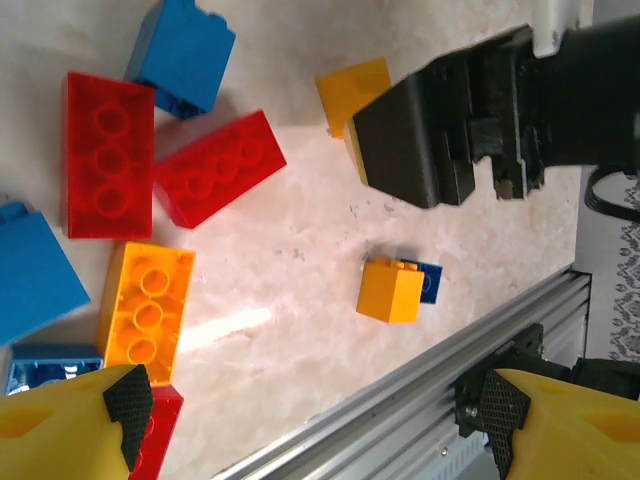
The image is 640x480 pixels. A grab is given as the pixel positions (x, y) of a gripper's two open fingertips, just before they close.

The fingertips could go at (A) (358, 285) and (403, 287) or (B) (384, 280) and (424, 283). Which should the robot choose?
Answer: A

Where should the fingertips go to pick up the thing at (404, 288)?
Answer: [[374, 329], [387, 243]]

